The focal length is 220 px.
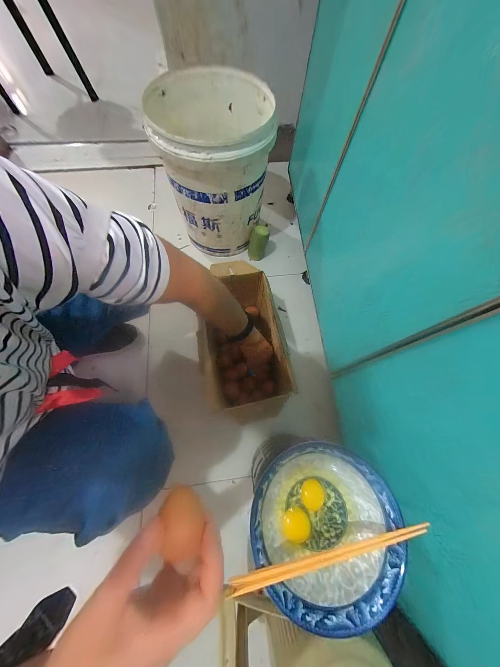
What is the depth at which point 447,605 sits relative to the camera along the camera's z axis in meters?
0.27

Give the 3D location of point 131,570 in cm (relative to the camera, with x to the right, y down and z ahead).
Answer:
(-8.1, 16.1, 14.9)

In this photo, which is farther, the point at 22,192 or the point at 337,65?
the point at 337,65

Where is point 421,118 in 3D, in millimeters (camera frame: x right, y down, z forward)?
(322, -405, 412)

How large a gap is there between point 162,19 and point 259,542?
1165mm

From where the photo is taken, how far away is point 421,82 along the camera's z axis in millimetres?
364

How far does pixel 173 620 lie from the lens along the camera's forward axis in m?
0.15

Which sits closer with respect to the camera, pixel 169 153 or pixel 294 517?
pixel 294 517

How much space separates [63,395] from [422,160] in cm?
84.0

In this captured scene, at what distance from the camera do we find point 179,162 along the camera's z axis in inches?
18.44

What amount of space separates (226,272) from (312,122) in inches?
25.71

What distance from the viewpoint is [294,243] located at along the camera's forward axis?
816mm

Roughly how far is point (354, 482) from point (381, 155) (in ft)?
2.05

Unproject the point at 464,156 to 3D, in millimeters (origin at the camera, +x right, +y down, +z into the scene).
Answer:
(453, -373, 461)

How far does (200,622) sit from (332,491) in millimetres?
228

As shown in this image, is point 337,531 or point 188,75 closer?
point 337,531

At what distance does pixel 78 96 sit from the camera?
1.00 meters

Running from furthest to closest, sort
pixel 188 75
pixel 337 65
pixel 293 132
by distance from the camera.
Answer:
pixel 293 132, pixel 337 65, pixel 188 75

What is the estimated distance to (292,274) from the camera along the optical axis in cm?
77.6

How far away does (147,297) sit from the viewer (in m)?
0.23

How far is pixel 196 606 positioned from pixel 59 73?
176.7 centimetres

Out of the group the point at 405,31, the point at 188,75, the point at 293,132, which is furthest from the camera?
the point at 293,132

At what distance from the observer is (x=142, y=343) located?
26.38 inches
